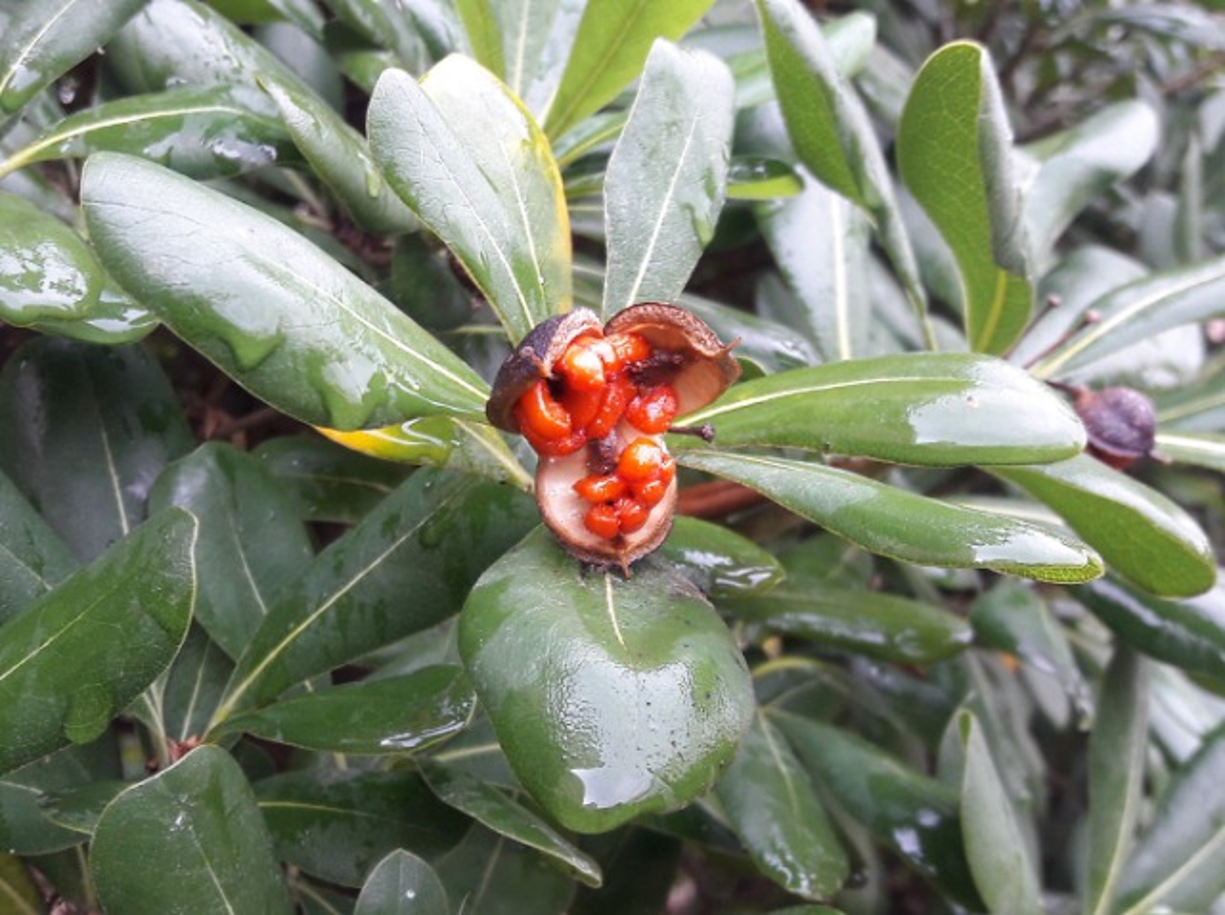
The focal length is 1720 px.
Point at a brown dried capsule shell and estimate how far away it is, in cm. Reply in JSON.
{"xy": [686, 343], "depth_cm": 16.6}
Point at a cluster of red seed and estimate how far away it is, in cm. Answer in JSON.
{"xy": [596, 418], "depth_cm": 16.4}
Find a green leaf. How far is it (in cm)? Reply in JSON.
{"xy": [904, 521], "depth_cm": 15.6}
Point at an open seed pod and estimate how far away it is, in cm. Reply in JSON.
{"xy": [609, 420], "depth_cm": 16.5}
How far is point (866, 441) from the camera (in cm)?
16.1
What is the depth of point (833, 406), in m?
0.17
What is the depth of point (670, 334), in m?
0.17
